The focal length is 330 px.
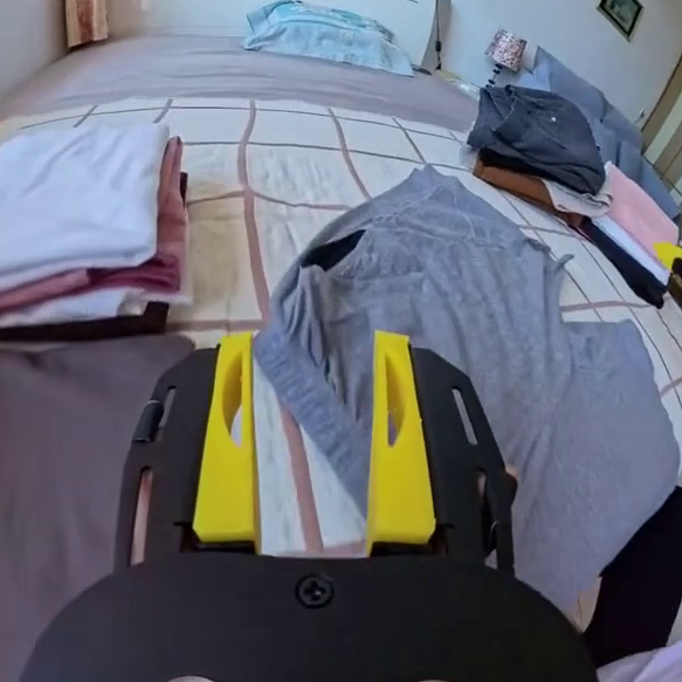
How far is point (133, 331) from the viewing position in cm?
24.8

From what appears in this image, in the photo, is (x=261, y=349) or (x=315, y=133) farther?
(x=315, y=133)

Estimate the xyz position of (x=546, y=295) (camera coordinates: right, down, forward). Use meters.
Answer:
(0.326, -0.070, 0.465)

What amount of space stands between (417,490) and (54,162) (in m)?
0.407

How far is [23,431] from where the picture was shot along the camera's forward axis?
0.540 feet

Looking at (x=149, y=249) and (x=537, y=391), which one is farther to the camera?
(x=537, y=391)

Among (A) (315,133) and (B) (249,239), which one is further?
(A) (315,133)

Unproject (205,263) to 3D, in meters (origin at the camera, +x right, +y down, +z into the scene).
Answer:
(-0.150, -0.087, 0.341)

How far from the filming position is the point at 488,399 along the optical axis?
32.5cm

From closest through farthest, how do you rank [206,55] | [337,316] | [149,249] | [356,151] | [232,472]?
[232,472] → [149,249] → [337,316] → [356,151] → [206,55]

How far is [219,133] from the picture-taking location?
0.527 meters

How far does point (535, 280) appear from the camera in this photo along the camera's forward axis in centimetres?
47.9

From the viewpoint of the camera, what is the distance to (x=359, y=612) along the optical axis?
1.73 inches

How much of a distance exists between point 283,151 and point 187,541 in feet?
2.007

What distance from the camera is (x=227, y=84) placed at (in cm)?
72.8

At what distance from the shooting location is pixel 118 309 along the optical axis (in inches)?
9.22

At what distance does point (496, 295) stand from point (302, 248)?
0.874ft

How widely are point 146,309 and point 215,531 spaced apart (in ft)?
0.837

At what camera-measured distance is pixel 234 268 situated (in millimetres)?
348

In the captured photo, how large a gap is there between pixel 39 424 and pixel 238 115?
27.65 inches

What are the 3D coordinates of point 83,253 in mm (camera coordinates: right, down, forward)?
(-188, -66, 190)

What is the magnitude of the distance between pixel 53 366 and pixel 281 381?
0.638ft

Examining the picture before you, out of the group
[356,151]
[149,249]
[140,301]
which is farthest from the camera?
[356,151]
